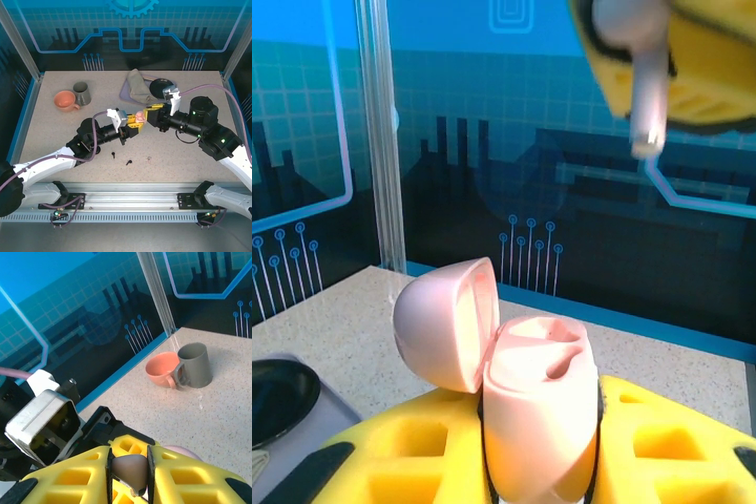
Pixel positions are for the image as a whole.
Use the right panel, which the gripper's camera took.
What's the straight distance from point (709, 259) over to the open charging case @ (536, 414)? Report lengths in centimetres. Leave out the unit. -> 63.6
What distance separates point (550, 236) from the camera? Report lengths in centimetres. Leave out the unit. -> 72.6
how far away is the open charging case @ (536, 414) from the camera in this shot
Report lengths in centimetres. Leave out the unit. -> 6.2
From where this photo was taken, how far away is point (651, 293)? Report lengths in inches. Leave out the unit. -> 26.6
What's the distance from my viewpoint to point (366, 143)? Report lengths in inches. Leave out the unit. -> 31.0
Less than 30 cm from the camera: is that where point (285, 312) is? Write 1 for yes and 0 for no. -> 0
